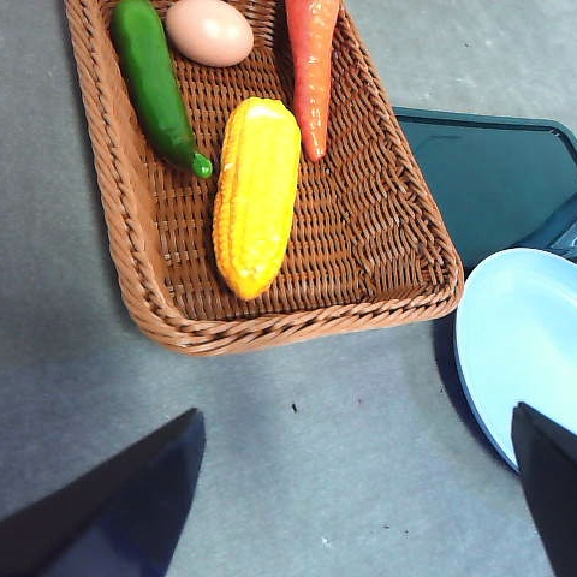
Input: In a top-to-bottom list of what's in the photo, would the corn be placed ahead of the carrot?
Output: No.
Input: Would 'it's to the right of the carrot' be a correct hint for locating the green pepper at (x=136, y=24) in this photo?
Output: No.
Input: In image pixel coordinates, with x growing rightward, does the green pepper at (x=136, y=24) have a smaller x value than the corn?
Output: Yes.
Input: If you nudge a selection box from the pinkish egg at (x=210, y=33) to the carrot on this image using arrow keys, do you press left or right?
Output: Right.
